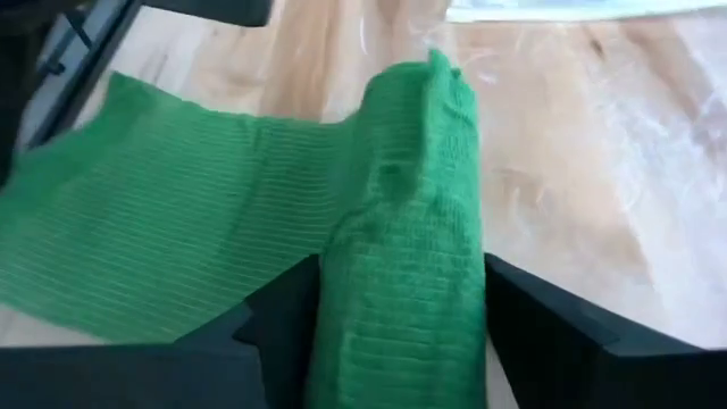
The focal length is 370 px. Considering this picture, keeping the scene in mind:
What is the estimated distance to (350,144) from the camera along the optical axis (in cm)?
14.3

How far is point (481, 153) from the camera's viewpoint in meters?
0.13

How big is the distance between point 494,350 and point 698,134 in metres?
0.10

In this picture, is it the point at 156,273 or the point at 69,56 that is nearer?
the point at 156,273

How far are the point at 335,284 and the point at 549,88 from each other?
0.384 feet

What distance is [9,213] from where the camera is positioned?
14.2 centimetres

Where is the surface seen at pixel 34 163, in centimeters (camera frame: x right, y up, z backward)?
(-14.2, 1.8, -15.4)

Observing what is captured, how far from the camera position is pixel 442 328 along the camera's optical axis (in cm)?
8.2

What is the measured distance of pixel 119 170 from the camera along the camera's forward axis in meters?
0.15

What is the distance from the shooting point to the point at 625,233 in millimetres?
112

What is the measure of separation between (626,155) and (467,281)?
0.272ft

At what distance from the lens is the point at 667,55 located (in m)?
0.14

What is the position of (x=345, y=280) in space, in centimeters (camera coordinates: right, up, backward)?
(-0.6, -1.8, -8.8)

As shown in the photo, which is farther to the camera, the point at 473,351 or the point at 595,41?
the point at 595,41

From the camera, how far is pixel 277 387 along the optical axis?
68 mm

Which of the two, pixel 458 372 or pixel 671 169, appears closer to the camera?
pixel 458 372

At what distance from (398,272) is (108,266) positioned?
109 mm

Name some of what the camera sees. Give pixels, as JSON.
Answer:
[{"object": "roll", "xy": [404, 227]}]
